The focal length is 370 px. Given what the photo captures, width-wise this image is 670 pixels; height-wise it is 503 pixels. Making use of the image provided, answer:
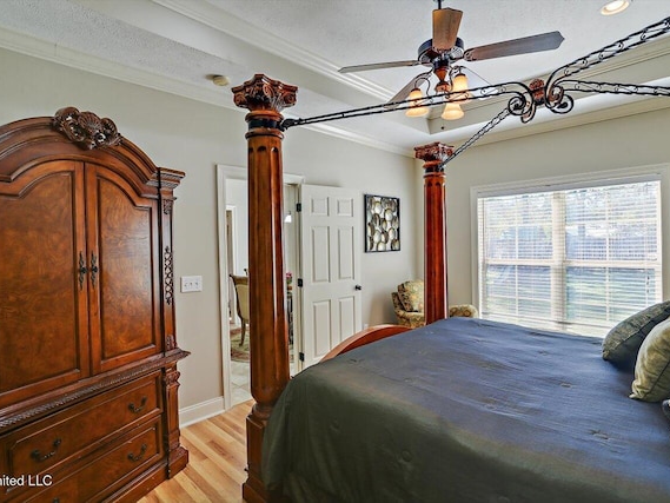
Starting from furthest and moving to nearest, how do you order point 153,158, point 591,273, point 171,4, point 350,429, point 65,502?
point 591,273 > point 153,158 > point 171,4 > point 65,502 > point 350,429

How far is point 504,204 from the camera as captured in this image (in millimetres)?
4345

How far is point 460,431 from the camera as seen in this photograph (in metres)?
1.21

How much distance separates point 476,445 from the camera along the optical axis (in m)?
1.15

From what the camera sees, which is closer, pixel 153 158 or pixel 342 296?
pixel 153 158

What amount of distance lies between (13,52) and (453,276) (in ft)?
14.9

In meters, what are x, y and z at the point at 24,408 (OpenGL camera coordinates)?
(-1.34, -0.68, -1.55)

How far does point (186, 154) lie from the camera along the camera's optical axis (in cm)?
283

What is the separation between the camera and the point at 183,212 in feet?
9.22

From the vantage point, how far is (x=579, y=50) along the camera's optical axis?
2935 millimetres

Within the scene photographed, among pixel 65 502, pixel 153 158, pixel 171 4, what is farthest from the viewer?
pixel 153 158

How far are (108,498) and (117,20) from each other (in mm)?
2533

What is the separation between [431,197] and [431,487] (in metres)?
2.09

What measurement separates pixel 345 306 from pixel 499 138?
2630mm

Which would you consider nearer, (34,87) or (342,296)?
(34,87)

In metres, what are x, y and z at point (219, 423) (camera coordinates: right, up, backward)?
(-0.92, -1.37, -2.89)

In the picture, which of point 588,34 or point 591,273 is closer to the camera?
point 588,34

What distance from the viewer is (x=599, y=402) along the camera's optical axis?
1366mm

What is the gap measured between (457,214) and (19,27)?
4329 mm

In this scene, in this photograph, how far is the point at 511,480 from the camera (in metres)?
1.06

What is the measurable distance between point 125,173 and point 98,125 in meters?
0.28

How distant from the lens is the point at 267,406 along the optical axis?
1795 millimetres

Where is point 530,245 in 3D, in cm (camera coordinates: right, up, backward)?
(221, 7, -418)
